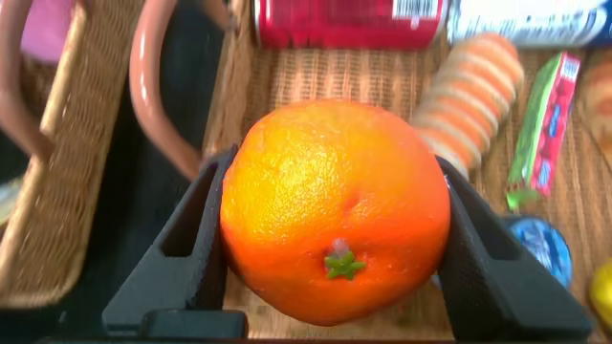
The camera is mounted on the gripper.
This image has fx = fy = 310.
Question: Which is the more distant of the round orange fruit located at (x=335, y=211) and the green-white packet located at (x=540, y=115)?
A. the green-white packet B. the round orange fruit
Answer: A

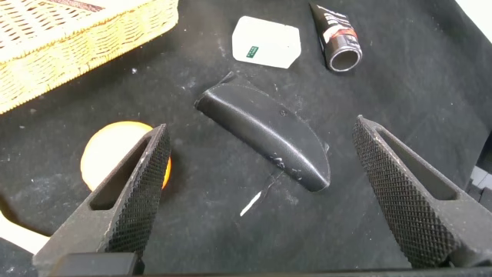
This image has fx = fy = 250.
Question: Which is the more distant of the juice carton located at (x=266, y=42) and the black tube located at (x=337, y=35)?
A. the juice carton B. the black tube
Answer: B

